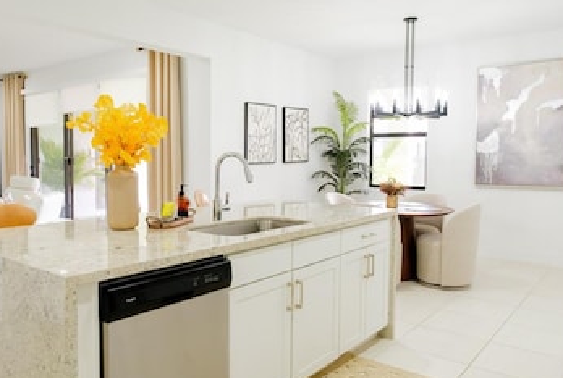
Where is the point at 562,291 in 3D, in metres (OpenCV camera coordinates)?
(2.52, 0.93, 4.65)

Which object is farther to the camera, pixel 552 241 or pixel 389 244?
pixel 552 241

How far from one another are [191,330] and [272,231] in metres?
0.66

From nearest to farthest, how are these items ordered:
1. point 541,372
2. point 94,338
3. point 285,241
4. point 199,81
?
point 94,338 < point 285,241 < point 541,372 < point 199,81

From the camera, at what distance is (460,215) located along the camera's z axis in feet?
14.9

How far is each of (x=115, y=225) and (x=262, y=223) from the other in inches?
34.4

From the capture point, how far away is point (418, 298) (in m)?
4.37

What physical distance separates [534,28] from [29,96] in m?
7.34

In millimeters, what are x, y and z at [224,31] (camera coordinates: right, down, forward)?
(-635, -1712, 5251)

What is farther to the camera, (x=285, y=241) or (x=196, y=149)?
(x=196, y=149)

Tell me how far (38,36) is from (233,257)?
481 cm

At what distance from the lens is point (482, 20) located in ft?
16.7

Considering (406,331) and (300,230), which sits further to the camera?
(406,331)

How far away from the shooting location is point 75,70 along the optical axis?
22.9ft

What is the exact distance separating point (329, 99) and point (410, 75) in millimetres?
1311

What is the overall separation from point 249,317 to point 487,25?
4516 millimetres

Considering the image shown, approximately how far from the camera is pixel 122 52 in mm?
6199

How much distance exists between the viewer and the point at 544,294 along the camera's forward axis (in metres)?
4.55

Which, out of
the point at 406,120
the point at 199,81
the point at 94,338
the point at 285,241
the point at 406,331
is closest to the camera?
the point at 94,338

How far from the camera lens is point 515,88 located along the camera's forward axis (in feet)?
18.7

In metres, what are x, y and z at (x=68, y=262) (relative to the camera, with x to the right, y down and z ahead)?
(-0.72, 0.25, 1.61)

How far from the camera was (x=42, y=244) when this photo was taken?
1.90 metres

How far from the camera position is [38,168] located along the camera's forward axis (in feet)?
26.6
